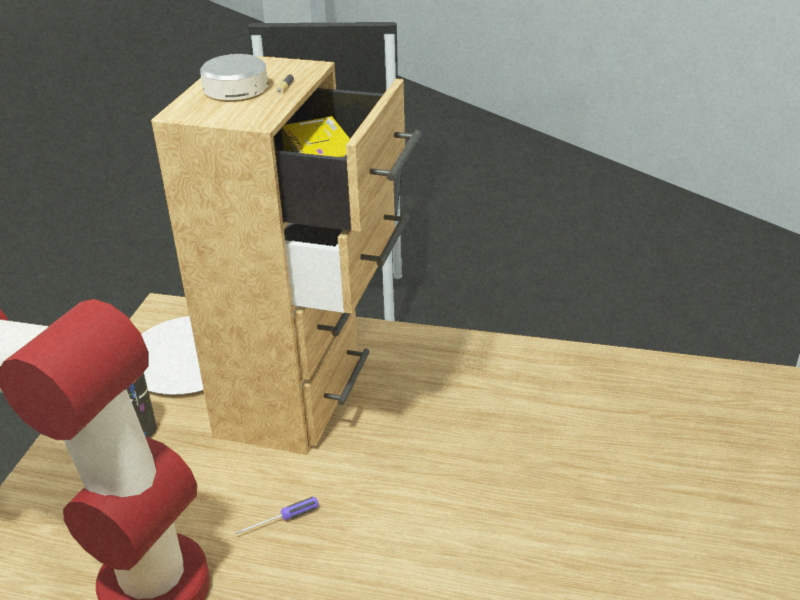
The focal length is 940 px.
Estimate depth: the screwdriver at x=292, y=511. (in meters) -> Somewhere near 1.32 m.
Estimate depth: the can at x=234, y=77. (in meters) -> Somewhere near 1.19 m.
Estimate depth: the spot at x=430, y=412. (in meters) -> Somewhere near 1.50 m.
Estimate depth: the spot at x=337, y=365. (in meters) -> Somewhere near 1.48 m.
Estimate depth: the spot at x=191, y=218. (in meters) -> Somewhere near 1.23 m.
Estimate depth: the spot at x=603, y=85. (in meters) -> Somewhere near 3.64 m.
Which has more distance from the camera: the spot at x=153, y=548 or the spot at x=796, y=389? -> The spot at x=796, y=389, it's more distant.
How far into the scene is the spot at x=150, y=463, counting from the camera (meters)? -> The camera is 1.11 m from the spot at x=150, y=463.
